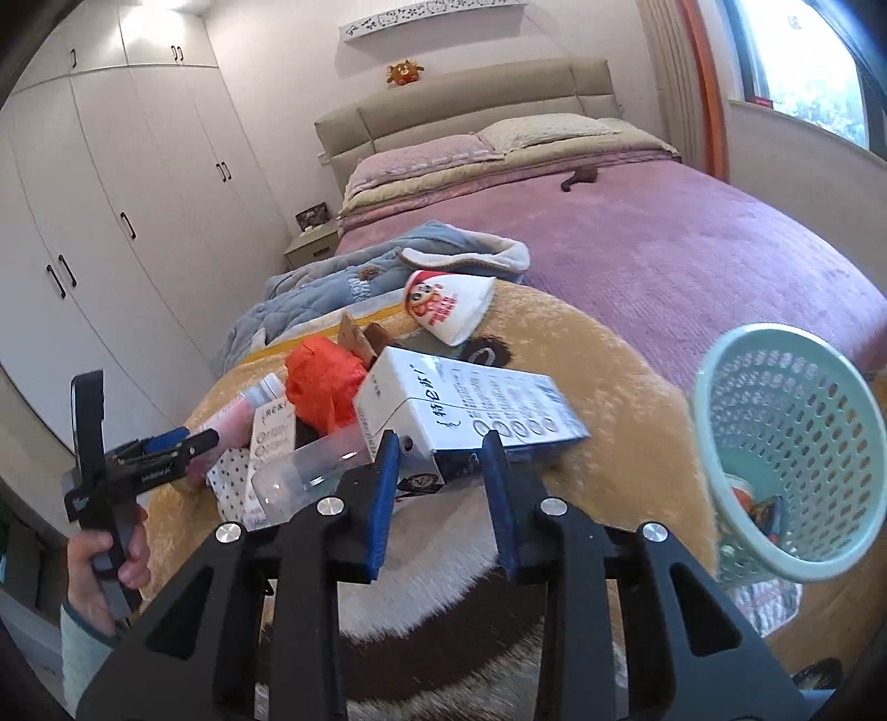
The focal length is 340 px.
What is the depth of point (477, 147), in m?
1.37
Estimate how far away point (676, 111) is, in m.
1.42
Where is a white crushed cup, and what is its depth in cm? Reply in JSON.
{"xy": [448, 304], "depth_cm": 31.4}
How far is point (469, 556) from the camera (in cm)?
18.5
